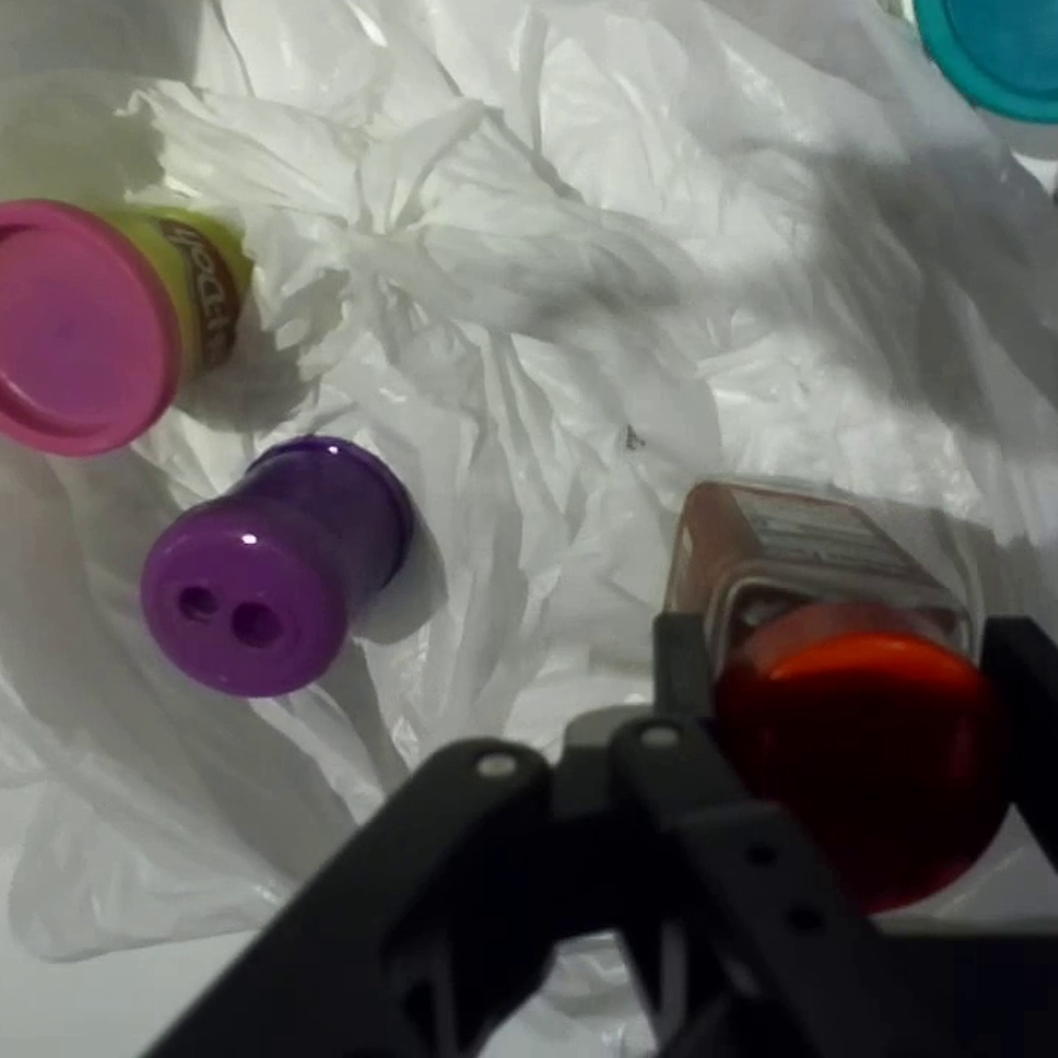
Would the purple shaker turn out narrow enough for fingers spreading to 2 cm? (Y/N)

N

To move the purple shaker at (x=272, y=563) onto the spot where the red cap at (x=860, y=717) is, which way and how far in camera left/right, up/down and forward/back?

10.6 cm right, then 1.9 cm down, then 7.9 cm back

